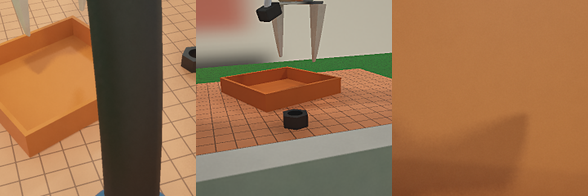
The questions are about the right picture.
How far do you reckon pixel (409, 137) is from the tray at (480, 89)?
4.5 cm

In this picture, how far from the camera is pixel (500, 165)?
19.4 cm

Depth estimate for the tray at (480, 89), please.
17.5 cm

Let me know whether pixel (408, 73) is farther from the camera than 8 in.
nope

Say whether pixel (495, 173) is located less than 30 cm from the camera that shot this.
yep

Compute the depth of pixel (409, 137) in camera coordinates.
18.0 cm

